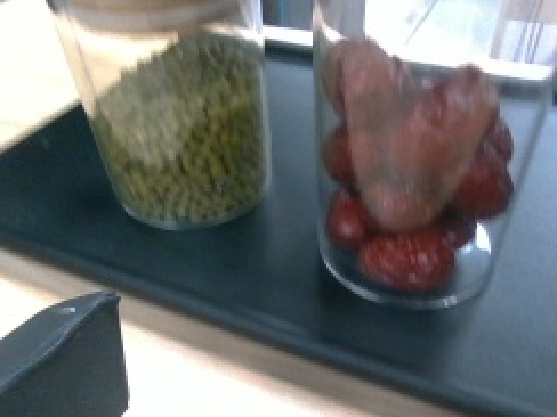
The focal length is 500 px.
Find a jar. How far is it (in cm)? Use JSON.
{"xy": [437, 71], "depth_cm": 10.9}
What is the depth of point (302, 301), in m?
0.160
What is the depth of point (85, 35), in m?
0.142
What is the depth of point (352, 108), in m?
0.123
